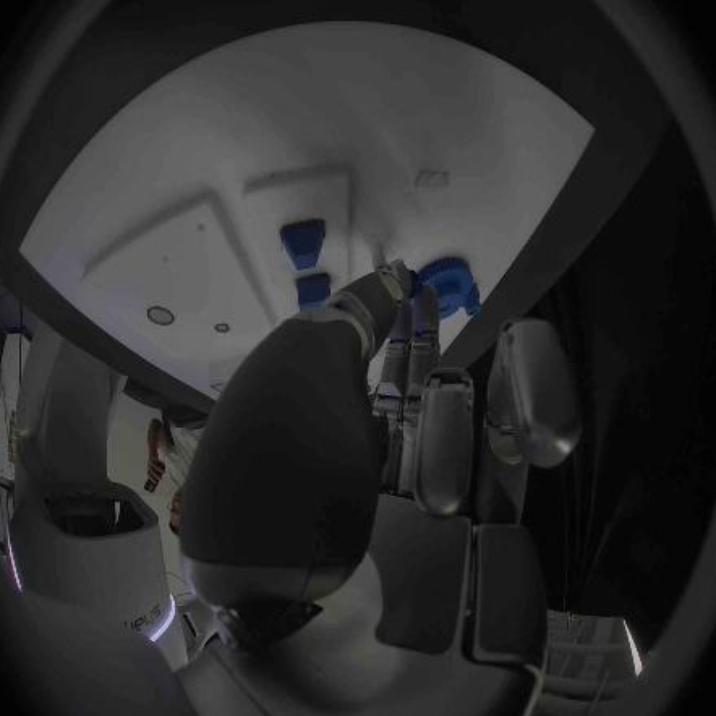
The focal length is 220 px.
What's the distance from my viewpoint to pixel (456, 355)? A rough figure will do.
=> 36 cm
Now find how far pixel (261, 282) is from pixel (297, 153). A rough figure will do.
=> 8 cm
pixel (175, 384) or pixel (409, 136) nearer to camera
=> pixel (409, 136)
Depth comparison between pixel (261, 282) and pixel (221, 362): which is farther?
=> pixel (221, 362)
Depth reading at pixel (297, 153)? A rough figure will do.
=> 8 cm
